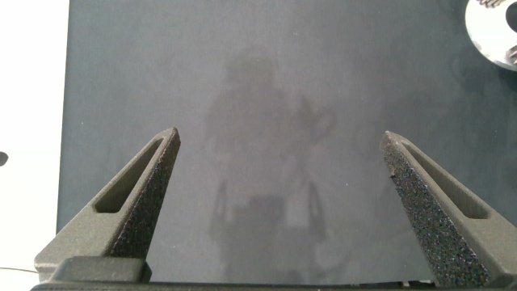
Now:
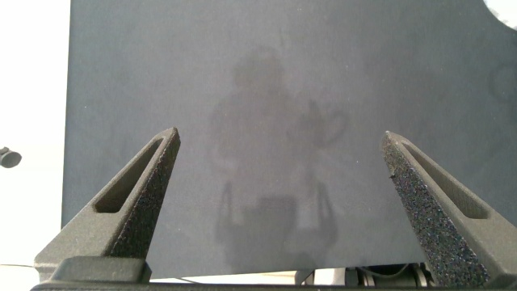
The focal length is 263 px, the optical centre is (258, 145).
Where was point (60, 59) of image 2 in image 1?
[55, 60]
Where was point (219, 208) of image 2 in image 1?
[214, 204]
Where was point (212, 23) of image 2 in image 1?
[204, 22]
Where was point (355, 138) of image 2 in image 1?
[344, 136]
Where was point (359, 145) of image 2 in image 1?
[348, 142]
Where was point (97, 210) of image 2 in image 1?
on the gripper
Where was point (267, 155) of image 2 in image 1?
[260, 153]
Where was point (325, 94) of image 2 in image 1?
[315, 93]
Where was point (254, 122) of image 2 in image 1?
[247, 121]
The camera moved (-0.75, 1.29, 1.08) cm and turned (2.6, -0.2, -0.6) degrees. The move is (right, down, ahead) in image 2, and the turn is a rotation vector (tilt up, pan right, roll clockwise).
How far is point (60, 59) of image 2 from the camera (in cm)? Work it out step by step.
Same point in image 1: (55, 60)
Lens distortion: small
Corrected for the turn = (55, 60) rotated by (-2.6, 0.2, 0.6) degrees = (60, 71)
Parallax in y = 71 - 59 = 12 px
Pixels from centre = 71 - 145 = -74 px
Depth = (focal length * move down - pixels from centre * move ahead) / parallax = (263 * 1.29 - (-74) * 1.08) / 12 = (339.27 - (-79.92)) / 12 = 419.19 / 12 = 34.9 cm
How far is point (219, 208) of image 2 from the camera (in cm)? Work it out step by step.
Same point in image 1: (214, 204)
Lens distortion: small
Corrected for the turn = (214, 204) rotated by (-2.6, 0.2, 0.6) degrees = (214, 216)
Parallax in y = 216 - 208 = 8 px, too small to triangulate
Depth ≈ 30.0 cm
